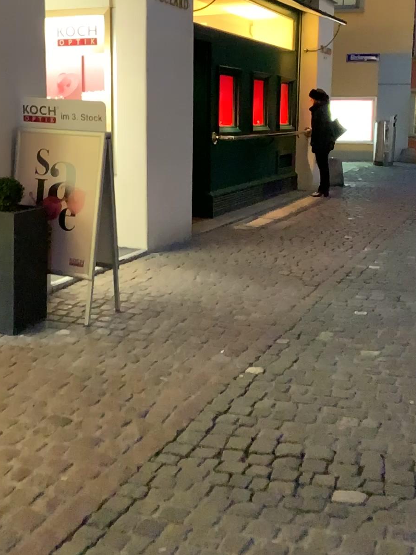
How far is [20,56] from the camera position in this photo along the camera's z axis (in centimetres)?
443

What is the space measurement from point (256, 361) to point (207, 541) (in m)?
1.66

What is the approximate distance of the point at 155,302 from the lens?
4919 mm

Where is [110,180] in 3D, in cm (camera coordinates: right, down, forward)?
(-61, -60, 451)

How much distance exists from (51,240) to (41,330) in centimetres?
57

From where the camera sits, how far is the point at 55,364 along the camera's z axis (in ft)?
12.4

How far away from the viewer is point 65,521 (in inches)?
95.7

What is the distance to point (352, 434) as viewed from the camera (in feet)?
9.87

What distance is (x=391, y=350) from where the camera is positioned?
13.0 feet

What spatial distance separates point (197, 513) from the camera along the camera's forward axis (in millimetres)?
2459

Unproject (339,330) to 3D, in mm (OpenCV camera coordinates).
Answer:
(768, 304, 4368)

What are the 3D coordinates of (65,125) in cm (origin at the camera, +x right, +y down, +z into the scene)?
(-89, -94, 448)

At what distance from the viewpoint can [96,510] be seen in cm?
250

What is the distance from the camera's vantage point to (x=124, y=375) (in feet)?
12.0
